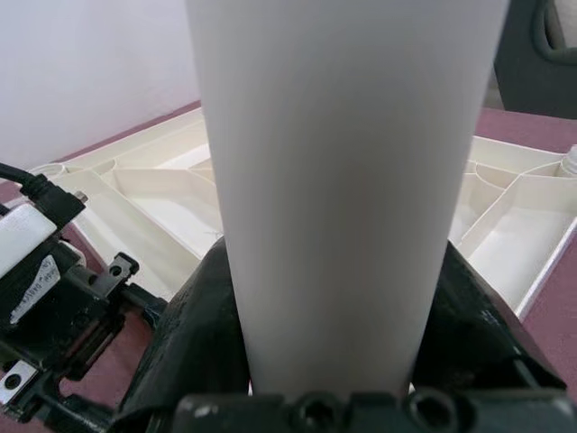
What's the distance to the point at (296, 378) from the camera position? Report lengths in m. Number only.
0.06
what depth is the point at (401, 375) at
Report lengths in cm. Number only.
6
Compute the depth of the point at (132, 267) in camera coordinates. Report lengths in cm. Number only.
18
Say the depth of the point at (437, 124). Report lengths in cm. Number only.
6
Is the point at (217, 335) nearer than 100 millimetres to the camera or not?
Yes.
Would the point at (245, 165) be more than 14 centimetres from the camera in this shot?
No.
